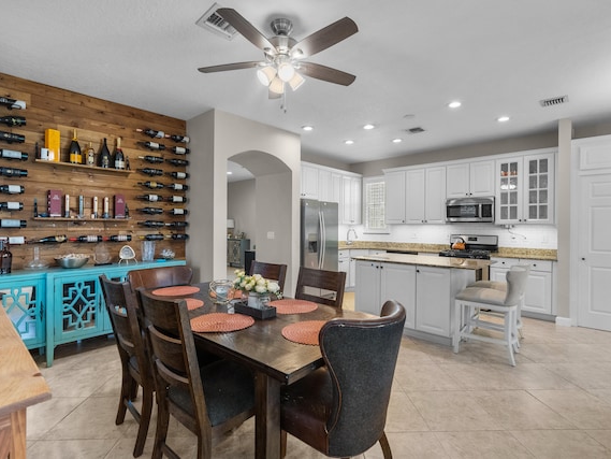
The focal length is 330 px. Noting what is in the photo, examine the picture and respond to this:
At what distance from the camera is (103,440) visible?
1.98 meters

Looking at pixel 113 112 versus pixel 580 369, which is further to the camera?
pixel 113 112

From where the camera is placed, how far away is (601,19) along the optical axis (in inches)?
91.1

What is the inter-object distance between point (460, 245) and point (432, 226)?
0.75 meters

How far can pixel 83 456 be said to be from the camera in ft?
6.03

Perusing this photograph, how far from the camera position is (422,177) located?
5.97 metres

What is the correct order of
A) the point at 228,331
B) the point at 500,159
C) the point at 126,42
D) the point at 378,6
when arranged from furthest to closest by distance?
1. the point at 500,159
2. the point at 126,42
3. the point at 378,6
4. the point at 228,331

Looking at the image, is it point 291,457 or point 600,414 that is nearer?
point 291,457

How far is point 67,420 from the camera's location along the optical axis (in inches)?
85.3

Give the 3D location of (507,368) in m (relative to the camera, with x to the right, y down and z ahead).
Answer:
(1.83, 1.26, 3.01)

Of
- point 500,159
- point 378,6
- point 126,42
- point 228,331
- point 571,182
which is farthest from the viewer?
point 500,159

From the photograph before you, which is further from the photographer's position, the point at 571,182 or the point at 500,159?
the point at 500,159

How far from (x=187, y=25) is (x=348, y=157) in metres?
4.68

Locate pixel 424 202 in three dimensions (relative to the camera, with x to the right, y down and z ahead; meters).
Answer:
(2.15, -0.49, 5.97)

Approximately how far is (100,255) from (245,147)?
83.4 inches

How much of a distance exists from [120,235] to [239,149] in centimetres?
177

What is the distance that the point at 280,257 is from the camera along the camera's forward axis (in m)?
5.15

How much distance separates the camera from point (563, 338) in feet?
12.5

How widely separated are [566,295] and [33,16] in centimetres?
609

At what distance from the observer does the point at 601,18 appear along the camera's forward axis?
2301 mm

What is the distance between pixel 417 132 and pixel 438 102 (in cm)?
118

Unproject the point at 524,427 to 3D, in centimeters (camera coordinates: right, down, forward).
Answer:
(142, 128, 214)

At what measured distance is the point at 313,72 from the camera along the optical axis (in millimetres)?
2297
